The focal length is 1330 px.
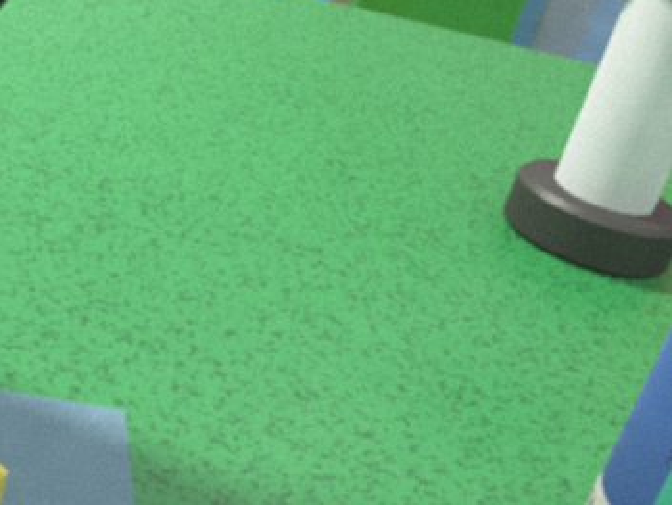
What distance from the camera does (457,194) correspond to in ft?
2.98

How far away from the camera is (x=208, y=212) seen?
0.75 m

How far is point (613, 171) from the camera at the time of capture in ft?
2.77

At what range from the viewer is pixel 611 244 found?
0.84m

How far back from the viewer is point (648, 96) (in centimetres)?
82.7
